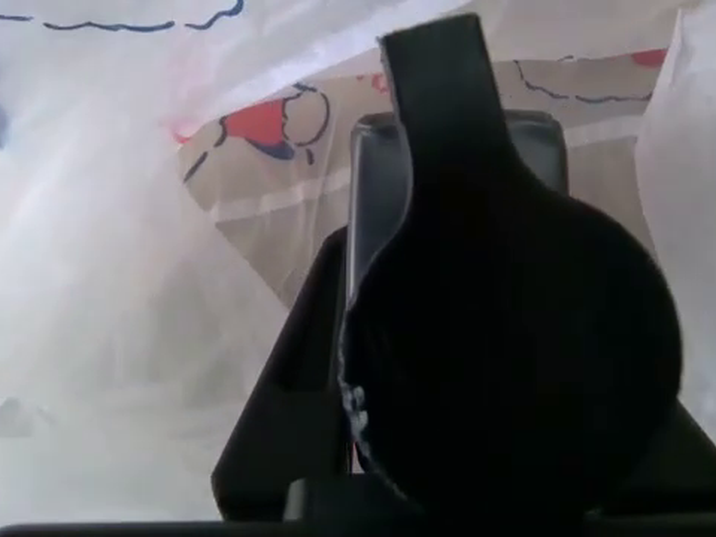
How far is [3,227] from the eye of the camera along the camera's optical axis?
15.7cm

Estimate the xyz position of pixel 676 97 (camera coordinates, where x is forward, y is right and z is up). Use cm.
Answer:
(15.7, 10.8, 5.8)

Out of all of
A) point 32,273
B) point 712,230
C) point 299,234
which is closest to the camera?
point 712,230

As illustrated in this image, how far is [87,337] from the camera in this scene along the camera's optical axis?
0.583 ft

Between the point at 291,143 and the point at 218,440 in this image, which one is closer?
the point at 218,440

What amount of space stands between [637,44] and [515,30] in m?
0.047

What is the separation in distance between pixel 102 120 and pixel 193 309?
0.244ft

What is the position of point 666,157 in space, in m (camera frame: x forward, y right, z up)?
(0.154, 0.103, 0.037)

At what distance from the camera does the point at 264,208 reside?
212 mm

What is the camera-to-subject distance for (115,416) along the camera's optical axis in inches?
6.65

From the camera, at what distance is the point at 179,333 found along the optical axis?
0.623ft

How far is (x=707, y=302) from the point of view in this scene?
0.130 metres

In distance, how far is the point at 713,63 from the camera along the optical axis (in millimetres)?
148

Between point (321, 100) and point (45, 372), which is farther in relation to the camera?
point (321, 100)

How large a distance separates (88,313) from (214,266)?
4.6cm

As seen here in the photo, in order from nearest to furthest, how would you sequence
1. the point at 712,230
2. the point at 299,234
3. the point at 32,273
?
the point at 712,230 < the point at 32,273 < the point at 299,234

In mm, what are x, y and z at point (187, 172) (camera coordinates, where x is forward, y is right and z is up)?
(194, -66, 38)

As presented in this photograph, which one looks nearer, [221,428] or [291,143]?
[221,428]

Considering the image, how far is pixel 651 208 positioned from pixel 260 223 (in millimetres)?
149

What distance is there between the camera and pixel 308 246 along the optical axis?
0.661ft

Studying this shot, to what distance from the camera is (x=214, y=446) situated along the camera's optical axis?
166 mm

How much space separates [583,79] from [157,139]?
162 mm
